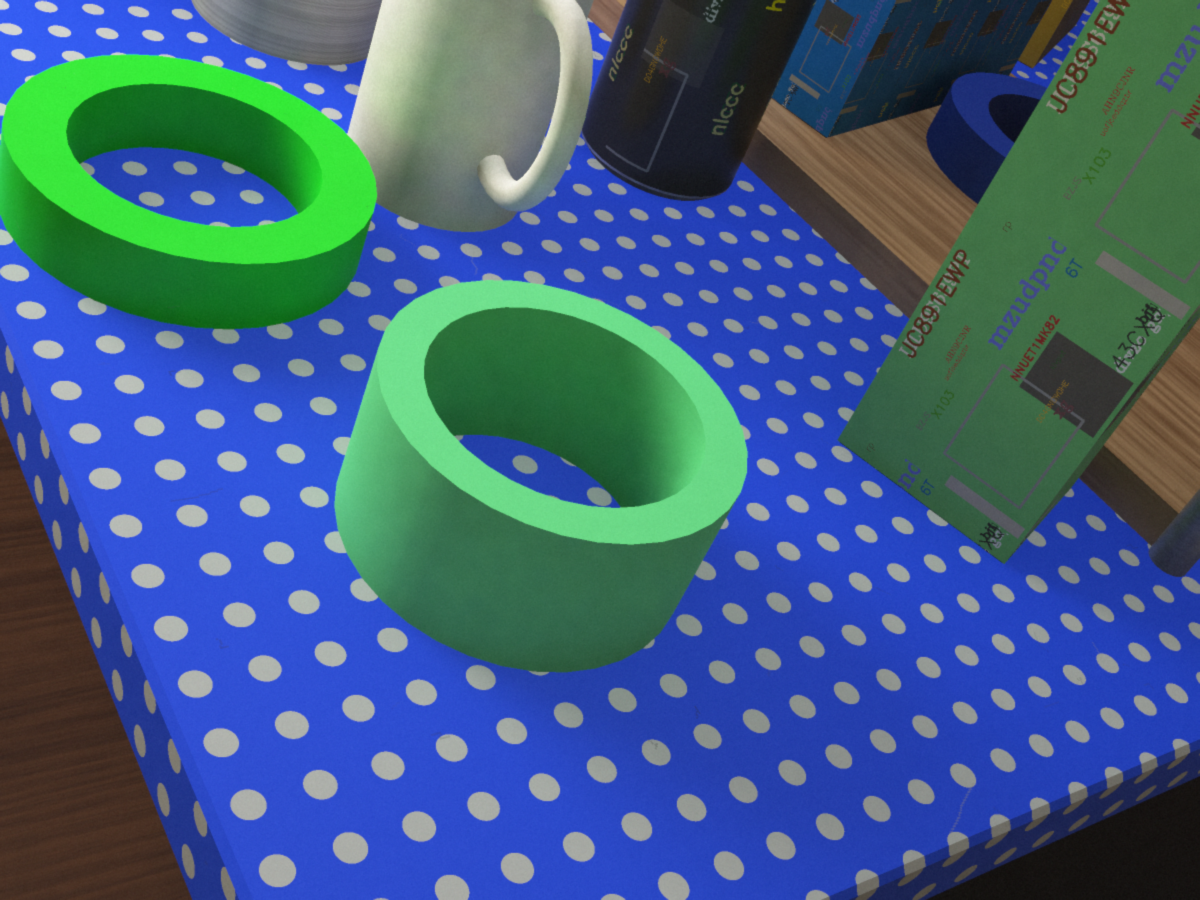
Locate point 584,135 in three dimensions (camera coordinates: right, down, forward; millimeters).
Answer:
(-6, -125, 571)

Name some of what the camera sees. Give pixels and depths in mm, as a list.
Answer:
- mug (472, 106): 466 mm

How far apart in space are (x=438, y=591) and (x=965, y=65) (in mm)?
449

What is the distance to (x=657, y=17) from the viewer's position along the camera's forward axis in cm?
52.5

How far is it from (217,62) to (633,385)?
231 millimetres

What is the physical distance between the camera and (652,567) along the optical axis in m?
0.347

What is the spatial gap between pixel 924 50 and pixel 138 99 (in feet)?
1.131

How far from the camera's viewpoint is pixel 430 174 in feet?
1.581

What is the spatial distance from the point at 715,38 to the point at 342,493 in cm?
24.2

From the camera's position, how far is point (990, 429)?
448mm

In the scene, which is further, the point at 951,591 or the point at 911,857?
the point at 951,591

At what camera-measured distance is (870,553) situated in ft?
1.457

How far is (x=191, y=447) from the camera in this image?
0.379 meters

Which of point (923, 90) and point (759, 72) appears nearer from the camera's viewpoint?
point (759, 72)

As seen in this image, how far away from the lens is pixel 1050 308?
0.422 meters

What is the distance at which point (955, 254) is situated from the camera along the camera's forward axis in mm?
433

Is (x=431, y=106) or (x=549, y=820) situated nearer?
(x=549, y=820)

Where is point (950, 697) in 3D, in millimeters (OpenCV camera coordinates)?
(99, 70, 408)
